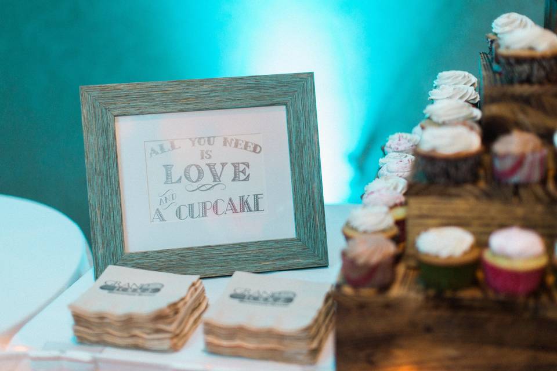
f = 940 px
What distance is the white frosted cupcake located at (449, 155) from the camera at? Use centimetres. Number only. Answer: 105.4
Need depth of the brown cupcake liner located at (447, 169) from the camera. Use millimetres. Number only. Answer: 1056
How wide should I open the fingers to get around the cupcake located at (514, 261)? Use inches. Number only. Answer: 2.8
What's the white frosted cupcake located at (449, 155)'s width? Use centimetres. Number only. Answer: 7.4
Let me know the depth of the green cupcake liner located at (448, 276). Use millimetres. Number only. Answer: 1022
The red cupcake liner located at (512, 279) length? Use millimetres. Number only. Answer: 59
